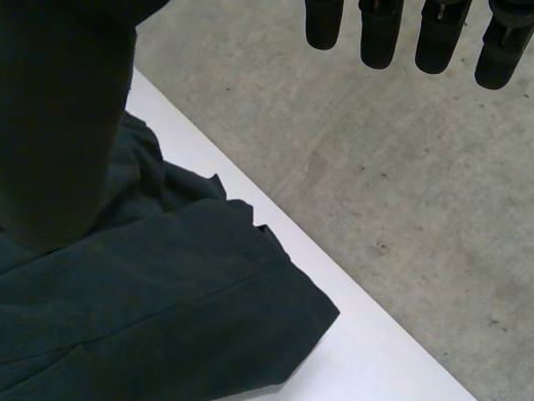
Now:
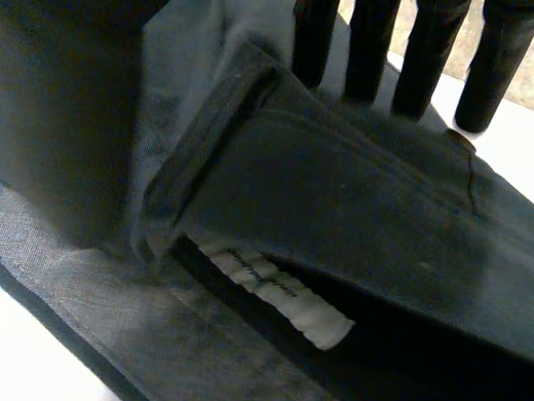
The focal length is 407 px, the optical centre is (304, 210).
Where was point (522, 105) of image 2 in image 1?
[332, 257]
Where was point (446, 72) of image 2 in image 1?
[280, 206]
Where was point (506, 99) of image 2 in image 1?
[321, 247]
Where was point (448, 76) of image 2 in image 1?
[280, 210]
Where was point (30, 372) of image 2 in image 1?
out of view
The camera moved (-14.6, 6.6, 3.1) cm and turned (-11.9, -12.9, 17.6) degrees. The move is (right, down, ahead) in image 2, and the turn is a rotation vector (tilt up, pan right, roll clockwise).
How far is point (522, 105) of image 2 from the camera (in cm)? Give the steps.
Match in image 1: (332, 257)
Lens distortion: small
With the camera's turn undone = (332, 257) rotated by (11.9, 12.9, -17.6) degrees = (426, 148)
Shift in x = 426 − 522 = -96 px
Pixels from centre = 426 − 304 = 122 px
Depth = (focal length × move right − pixels from centre × move ahead) / shift = (407 × (-14.6) − 122 × 3.1) / (-96) = (-5942.2 − 378.2) / (-96) = -6320.4 / (-96) = 65.8 cm
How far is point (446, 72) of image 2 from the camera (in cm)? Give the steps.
Match in image 1: (280, 206)
Lens distortion: small
With the camera's turn undone = (280, 206) rotated by (11.9, 12.9, -17.6) degrees = (358, 114)
Shift in x = 358 − 446 = -88 px
Pixels from centre = 358 − 304 = 54 px
Depth = (focal length × move right − pixels from centre × move ahead) / shift = (407 × (-14.6) − 54 × 3.1) / (-88) = (-5942.2 − 167.4) / (-88) = -6109.6 / (-88) = 69.4 cm
